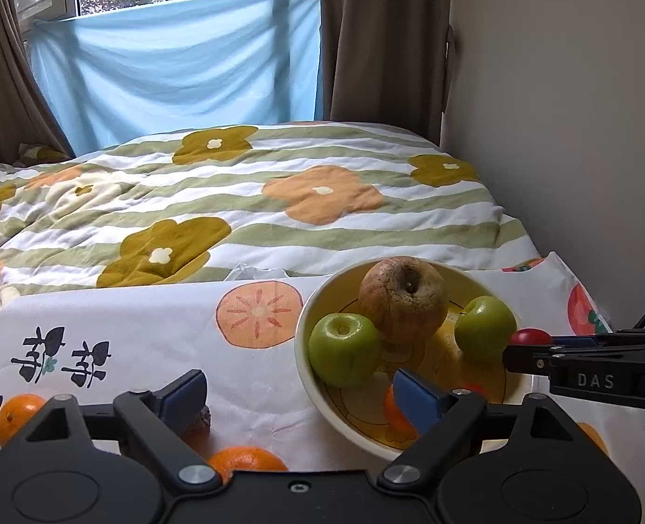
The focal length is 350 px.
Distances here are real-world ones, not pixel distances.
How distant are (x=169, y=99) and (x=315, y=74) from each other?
0.656 m

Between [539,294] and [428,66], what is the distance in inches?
49.00

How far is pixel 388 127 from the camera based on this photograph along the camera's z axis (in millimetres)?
1303

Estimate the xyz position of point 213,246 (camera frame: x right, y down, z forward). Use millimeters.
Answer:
(-216, -33, 672)

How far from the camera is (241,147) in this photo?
104.9cm

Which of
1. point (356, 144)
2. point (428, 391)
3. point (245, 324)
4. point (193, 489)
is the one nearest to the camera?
point (193, 489)

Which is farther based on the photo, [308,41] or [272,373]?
[308,41]

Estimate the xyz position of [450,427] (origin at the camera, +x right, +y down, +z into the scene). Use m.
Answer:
(0.034, 0.042, 0.078)

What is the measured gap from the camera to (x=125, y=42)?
1.092m

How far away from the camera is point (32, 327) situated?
278mm

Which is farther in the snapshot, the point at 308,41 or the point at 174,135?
the point at 308,41

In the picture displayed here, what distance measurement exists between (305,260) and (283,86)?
109.4cm

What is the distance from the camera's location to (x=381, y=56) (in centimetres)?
121.5

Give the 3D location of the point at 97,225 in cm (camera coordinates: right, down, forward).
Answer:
(-57.6, -10.7, 75.9)

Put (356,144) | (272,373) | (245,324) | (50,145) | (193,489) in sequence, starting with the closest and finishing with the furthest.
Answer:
(193,489), (272,373), (245,324), (356,144), (50,145)

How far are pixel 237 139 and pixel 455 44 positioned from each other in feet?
3.089

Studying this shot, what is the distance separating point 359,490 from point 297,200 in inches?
30.94

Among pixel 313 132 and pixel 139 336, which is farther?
pixel 313 132

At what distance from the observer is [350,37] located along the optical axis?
1.142 meters

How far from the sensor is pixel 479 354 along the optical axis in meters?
0.257

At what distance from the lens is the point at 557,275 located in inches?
13.71

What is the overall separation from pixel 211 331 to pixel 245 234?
0.428 m

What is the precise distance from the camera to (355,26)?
43.72 inches
